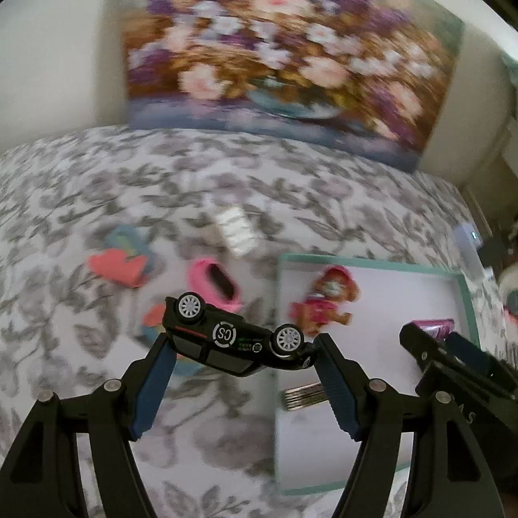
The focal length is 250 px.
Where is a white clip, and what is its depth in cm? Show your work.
Location: (238, 233)
Endpoints: (225, 209), (247, 253)
Size in pixels = √((247 - 225)² + (253 - 209)²) = 49 px
Actual size ≈ 5.2 cm
Distance = focal length × actual size / size in pixels = 250 × 5.2 / 49 = 26.5 cm
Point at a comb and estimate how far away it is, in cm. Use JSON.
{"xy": [303, 397], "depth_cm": 19.2}
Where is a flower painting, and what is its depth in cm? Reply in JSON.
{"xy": [283, 72], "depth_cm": 29.7}
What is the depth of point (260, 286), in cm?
25.9
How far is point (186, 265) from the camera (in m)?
0.265
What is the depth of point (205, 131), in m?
0.393
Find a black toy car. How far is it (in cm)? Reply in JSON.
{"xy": [236, 339], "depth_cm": 9.3}
